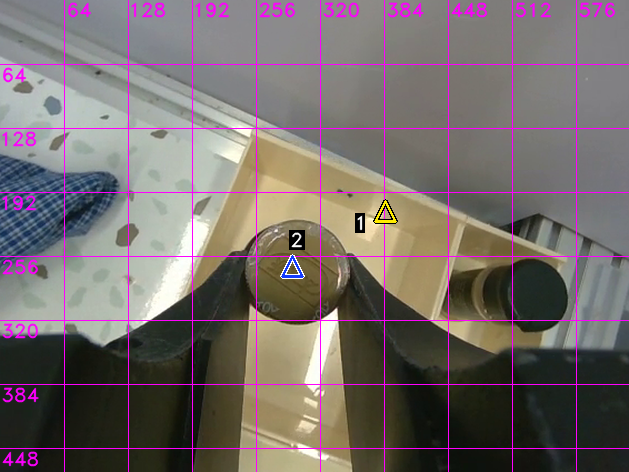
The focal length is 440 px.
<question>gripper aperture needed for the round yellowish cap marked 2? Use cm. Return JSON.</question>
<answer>{"value_cm": 2.9}</answer>
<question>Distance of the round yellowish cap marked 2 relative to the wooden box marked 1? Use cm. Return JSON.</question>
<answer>{"value_cm": 21.3}</answer>
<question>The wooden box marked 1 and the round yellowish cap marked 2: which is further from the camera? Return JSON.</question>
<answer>{"value": "wooden box"}</answer>
